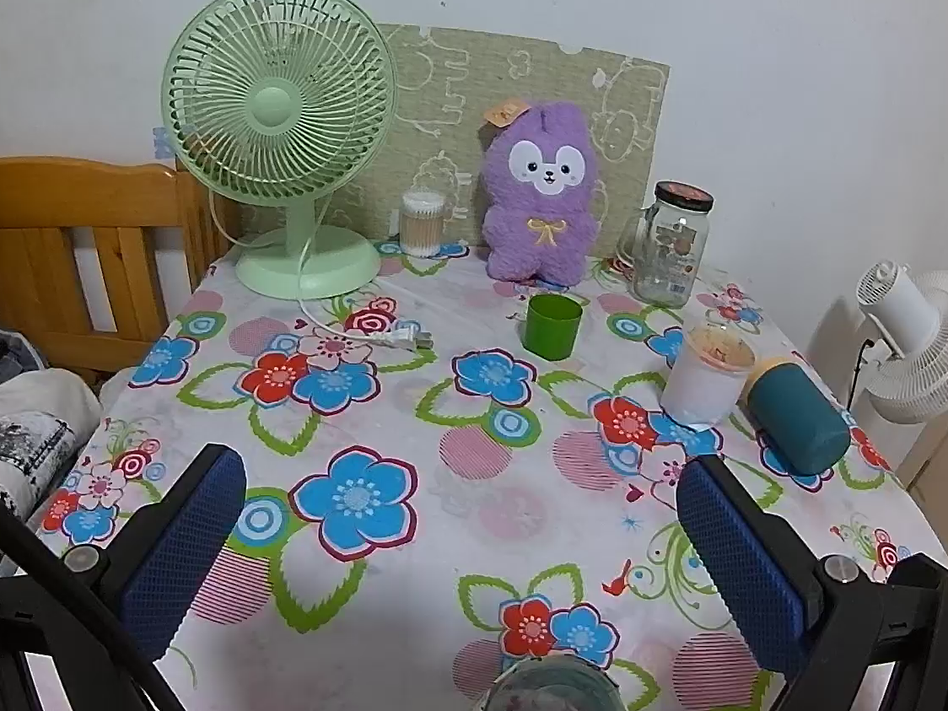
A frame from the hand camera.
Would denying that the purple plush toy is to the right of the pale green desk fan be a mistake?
yes
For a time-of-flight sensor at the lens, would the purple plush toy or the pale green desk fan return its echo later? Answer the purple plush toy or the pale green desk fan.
the purple plush toy
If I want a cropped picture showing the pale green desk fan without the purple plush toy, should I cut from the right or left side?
right
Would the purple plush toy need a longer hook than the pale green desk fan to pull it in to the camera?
yes
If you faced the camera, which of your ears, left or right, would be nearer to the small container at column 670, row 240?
left
